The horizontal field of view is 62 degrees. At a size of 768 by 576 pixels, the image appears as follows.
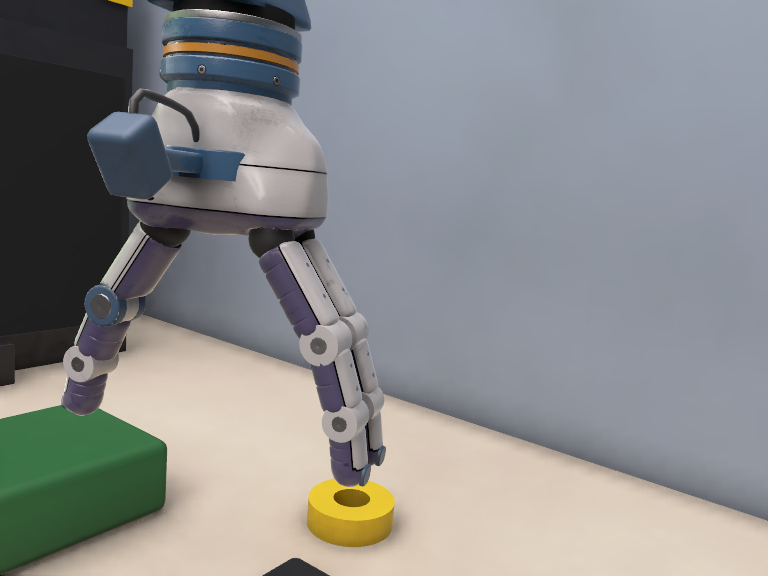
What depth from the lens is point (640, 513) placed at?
0.587 metres

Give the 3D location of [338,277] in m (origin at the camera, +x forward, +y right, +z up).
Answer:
(0.297, -0.021, 0.005)

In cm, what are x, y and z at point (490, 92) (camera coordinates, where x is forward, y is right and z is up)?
(72.5, 12.0, 22.0)

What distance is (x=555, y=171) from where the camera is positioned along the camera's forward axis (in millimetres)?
688

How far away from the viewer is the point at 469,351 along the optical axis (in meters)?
0.768

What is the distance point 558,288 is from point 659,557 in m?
0.282

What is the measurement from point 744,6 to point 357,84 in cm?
44.1

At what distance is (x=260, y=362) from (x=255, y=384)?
0.327 ft

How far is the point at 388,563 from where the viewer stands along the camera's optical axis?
47.5cm

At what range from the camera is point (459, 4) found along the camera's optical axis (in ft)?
2.424

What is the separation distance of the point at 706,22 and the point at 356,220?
1.479 ft

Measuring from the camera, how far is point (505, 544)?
51.5 centimetres

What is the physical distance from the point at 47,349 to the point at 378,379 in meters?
0.435

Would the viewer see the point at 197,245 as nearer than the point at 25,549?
No

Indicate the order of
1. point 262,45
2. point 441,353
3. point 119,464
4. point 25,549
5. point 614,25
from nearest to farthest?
1. point 262,45
2. point 25,549
3. point 119,464
4. point 614,25
5. point 441,353

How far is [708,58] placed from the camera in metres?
0.593

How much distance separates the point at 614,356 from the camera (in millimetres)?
666

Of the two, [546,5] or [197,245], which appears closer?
[546,5]

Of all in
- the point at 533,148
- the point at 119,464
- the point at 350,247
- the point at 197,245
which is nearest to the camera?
the point at 119,464

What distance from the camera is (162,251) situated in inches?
11.75

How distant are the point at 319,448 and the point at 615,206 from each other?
1.281 feet

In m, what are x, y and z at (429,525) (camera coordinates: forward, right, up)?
(0.534, 0.038, -0.197)

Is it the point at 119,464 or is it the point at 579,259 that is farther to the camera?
the point at 579,259
